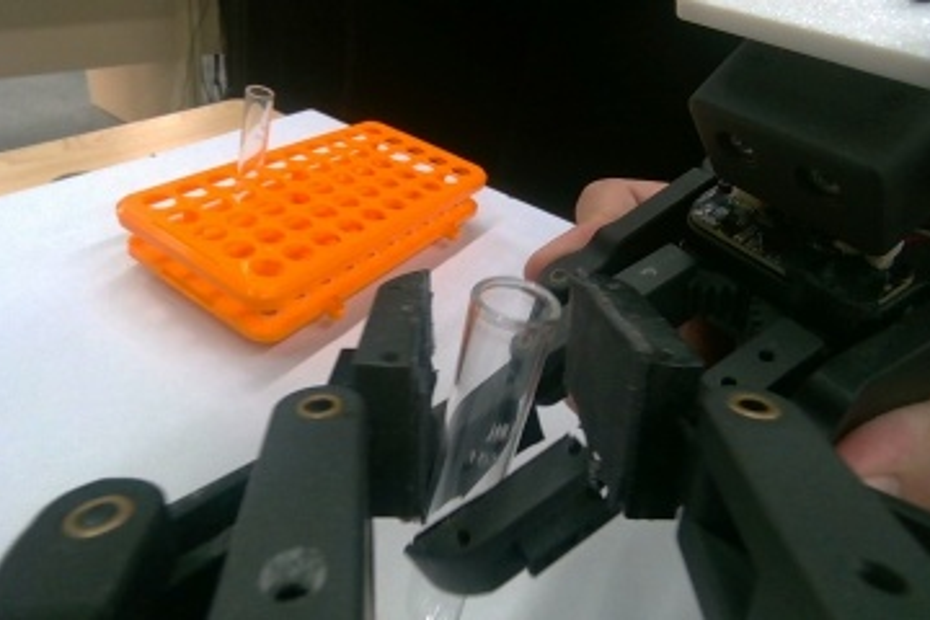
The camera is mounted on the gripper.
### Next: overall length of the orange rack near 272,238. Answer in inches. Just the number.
9.3

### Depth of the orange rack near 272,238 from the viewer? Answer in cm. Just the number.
32.8

